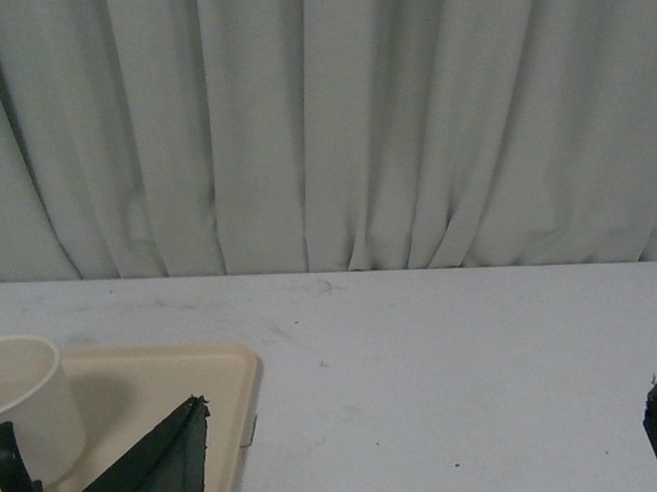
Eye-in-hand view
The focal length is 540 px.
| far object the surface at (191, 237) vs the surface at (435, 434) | the surface at (191, 237) |
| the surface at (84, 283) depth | 68 cm |
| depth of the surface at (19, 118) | 57 cm |
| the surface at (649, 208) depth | 60 cm |
